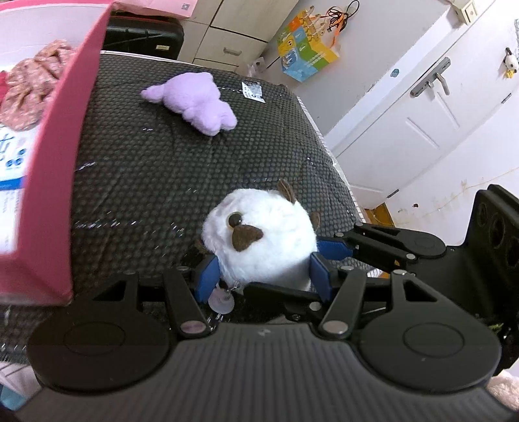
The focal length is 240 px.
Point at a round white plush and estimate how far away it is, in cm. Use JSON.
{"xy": [278, 260], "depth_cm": 13.7}
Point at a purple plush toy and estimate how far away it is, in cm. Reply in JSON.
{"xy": [190, 94], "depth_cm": 24.7}
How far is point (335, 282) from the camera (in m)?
0.100
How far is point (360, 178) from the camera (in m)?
1.192
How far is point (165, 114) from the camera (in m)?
0.257
